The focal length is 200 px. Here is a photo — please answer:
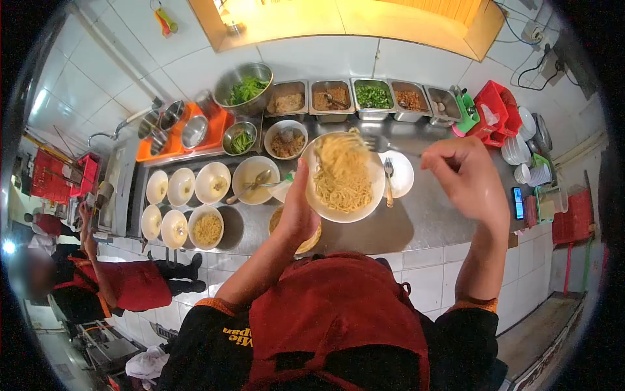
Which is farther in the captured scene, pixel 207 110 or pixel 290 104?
pixel 290 104

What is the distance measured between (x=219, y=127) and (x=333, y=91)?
1.489 feet

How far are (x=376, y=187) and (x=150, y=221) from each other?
906 mm

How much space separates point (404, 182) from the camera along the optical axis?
2.093 feet

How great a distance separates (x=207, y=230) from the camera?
0.639 m

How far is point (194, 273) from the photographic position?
4.744ft

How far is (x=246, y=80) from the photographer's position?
0.633m

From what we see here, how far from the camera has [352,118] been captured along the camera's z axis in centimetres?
76.2

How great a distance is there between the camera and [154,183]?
724 millimetres

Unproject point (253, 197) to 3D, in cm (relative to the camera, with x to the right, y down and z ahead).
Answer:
(-19.1, 0.2, 68.0)

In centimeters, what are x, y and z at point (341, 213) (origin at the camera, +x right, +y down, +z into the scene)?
(5.7, 2.9, 34.0)

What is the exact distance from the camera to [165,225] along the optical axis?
2.177 feet

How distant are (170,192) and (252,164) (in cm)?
38.6

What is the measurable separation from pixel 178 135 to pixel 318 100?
58.1cm

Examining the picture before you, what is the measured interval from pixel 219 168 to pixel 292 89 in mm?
429

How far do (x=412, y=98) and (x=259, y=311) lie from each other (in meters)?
0.872

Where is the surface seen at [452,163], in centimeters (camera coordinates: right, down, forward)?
(16.0, -3.7, 17.9)

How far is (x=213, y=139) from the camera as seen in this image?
65.9 centimetres

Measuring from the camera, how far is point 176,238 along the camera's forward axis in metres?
0.673
